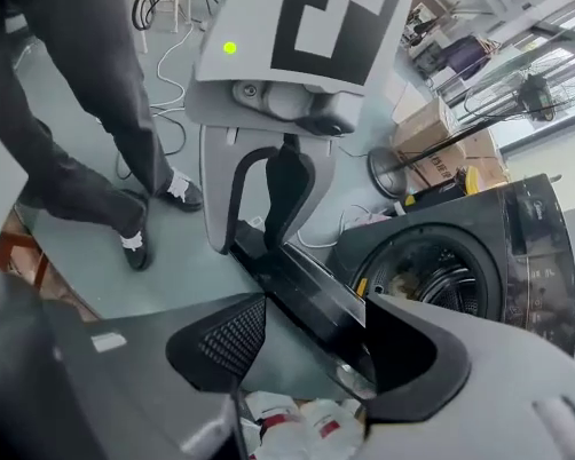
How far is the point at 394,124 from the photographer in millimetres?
1195

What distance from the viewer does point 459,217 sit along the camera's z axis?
31.5 cm

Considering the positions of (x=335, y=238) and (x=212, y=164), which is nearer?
(x=212, y=164)

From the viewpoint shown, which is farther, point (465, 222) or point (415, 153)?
point (415, 153)

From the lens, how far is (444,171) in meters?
0.923

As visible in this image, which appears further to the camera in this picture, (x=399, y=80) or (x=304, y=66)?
(x=399, y=80)

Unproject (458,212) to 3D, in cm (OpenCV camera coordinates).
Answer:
(44.4, -3.7, 32.4)

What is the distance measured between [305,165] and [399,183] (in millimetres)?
1207

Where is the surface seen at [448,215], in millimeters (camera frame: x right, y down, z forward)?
(434, -30, 352)

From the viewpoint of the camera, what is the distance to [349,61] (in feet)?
0.207

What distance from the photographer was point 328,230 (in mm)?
848

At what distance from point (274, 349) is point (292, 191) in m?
0.796

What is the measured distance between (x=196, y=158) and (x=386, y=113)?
1550 mm

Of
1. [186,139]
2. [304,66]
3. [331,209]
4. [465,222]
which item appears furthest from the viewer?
[331,209]

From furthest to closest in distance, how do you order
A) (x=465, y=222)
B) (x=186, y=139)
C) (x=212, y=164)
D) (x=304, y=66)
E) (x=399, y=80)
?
1. (x=399, y=80)
2. (x=186, y=139)
3. (x=465, y=222)
4. (x=212, y=164)
5. (x=304, y=66)

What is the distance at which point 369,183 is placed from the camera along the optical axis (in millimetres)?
979

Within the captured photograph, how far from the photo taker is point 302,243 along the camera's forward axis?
0.798 m

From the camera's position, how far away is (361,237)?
2.240 feet

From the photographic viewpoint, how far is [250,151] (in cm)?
10.9

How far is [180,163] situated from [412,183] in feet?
5.030

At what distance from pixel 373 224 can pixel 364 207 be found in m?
0.333

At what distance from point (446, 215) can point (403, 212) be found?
0.629 meters

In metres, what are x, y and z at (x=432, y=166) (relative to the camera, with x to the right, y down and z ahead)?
(1.068, -0.461, 0.967)
